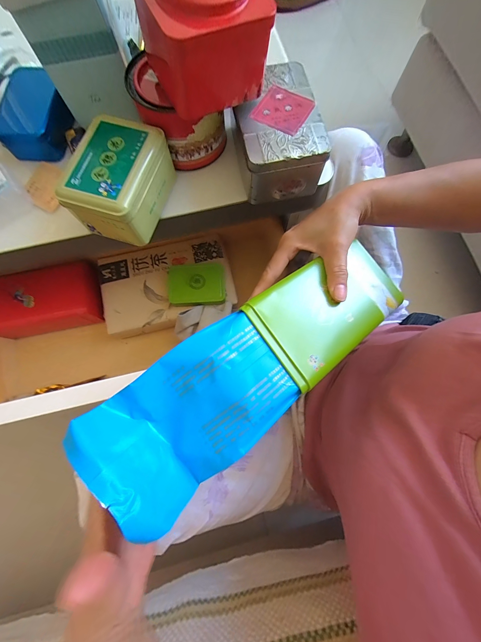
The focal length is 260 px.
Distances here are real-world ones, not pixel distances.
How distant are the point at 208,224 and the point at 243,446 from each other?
27.1 centimetres

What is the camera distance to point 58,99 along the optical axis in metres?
0.30

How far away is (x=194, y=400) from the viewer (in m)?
0.21

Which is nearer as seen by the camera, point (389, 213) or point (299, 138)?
point (299, 138)

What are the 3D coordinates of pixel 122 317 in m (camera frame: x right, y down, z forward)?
(-0.206, -0.006, 0.452)

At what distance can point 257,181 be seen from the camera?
279mm

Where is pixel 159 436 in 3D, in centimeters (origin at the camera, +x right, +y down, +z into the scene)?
(-6.5, 9.4, 21.0)

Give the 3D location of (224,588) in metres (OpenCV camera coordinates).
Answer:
(-0.018, 0.317, 0.307)

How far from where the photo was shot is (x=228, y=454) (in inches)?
7.87

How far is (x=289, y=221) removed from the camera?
442 millimetres

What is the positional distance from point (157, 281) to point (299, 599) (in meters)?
0.46

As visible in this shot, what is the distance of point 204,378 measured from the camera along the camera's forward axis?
0.684 feet

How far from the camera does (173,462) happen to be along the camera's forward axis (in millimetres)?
205

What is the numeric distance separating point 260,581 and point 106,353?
0.42 metres

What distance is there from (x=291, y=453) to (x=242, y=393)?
9.20 inches

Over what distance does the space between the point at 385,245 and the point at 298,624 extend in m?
0.46

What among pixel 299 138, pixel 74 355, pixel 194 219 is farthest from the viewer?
pixel 74 355

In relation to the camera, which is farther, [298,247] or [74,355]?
[74,355]

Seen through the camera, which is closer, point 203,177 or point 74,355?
point 203,177

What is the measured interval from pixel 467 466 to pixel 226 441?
0.539 ft

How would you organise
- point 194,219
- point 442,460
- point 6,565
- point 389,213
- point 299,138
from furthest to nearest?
point 6,565 > point 194,219 > point 389,213 > point 299,138 > point 442,460

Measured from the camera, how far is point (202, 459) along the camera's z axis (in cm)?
20.6

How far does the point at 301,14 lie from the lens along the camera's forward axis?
3.438ft
